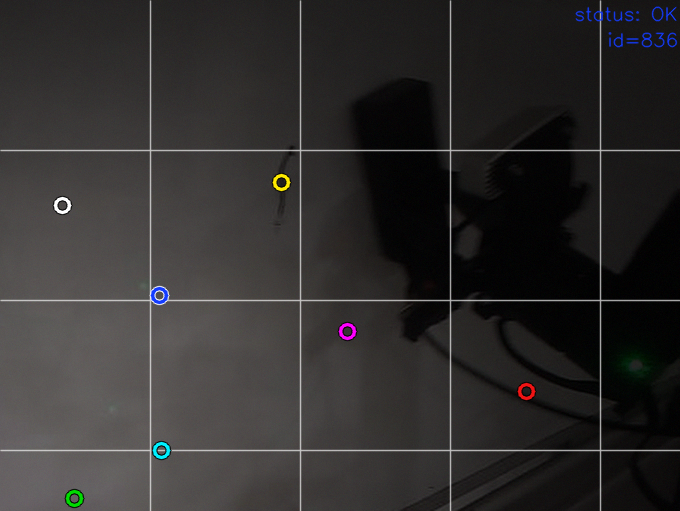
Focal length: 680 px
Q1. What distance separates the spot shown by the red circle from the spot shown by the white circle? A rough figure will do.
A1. 21 inches.

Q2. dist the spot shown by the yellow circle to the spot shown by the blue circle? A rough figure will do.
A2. 4 inches.

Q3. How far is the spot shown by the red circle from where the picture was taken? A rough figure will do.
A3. 29 inches.

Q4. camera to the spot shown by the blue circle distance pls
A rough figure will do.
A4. 15 inches.

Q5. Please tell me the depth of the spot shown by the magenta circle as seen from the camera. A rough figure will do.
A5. 20 inches.

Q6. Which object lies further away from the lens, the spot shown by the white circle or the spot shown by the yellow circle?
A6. The spot shown by the yellow circle.

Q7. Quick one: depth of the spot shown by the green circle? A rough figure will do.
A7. 15 inches.

